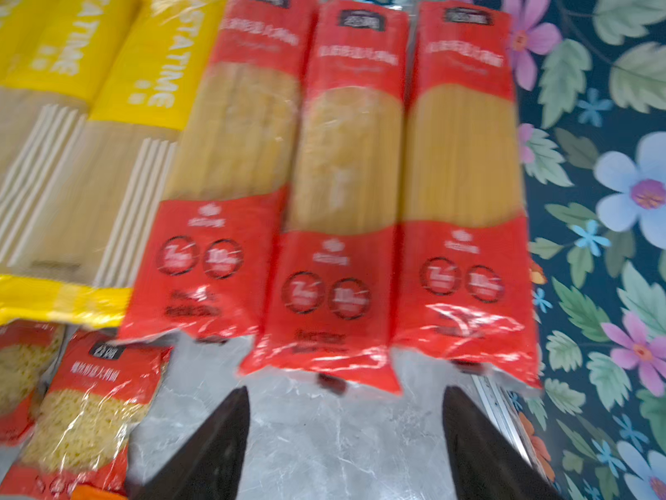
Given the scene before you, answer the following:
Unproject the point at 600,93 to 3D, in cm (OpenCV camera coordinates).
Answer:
(23.4, -12.8, 23.1)

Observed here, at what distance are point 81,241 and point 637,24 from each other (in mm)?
408

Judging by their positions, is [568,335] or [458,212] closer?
[458,212]

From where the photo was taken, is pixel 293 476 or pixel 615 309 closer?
pixel 615 309

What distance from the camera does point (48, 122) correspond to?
0.665ft

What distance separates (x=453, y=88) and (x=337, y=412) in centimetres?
45.7

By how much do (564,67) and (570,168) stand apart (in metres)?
0.091

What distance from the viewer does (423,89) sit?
211mm

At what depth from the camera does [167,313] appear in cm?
15.2

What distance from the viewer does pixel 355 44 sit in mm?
213

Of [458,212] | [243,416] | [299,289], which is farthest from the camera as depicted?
[458,212]

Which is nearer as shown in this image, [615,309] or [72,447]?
[615,309]

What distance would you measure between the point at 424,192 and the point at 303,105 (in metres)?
0.110

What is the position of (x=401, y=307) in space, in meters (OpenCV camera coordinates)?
(0.040, 0.031, 0.159)

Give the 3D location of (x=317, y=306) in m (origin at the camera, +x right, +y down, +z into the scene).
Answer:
(-0.008, 0.028, 0.151)

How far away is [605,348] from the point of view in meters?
0.300

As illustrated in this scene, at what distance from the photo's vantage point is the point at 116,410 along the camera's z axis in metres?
0.435

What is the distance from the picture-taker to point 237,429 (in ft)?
0.268

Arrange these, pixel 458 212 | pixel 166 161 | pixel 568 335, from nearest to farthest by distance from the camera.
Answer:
pixel 458 212 < pixel 166 161 < pixel 568 335

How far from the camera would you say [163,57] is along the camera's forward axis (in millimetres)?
219

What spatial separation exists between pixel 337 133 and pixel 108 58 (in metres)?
0.195

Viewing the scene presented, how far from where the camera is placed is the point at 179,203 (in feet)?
0.558

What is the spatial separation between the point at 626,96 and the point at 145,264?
369mm
